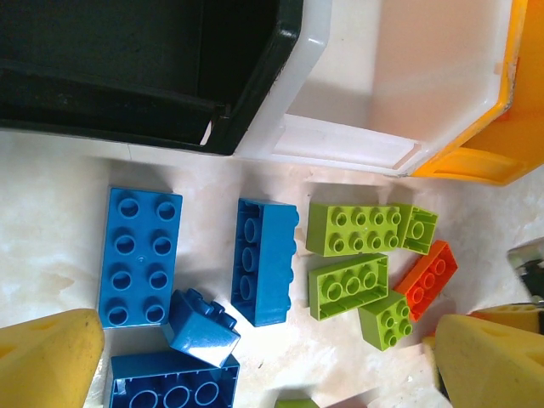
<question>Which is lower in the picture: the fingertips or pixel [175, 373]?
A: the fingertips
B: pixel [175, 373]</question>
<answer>B</answer>
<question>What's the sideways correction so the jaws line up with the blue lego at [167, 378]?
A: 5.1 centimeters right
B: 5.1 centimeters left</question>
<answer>B</answer>
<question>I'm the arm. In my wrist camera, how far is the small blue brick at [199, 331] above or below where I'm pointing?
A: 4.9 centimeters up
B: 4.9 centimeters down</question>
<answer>B</answer>
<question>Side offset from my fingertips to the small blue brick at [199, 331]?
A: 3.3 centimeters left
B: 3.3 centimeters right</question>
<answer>A</answer>
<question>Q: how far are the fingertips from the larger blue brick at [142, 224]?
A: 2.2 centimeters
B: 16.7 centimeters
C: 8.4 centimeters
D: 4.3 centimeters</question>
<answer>C</answer>
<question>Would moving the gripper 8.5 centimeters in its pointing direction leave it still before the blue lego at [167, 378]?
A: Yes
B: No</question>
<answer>B</answer>
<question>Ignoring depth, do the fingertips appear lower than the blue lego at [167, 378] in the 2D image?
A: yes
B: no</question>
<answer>B</answer>
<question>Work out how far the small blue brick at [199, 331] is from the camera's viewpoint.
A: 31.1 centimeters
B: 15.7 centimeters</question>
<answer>B</answer>
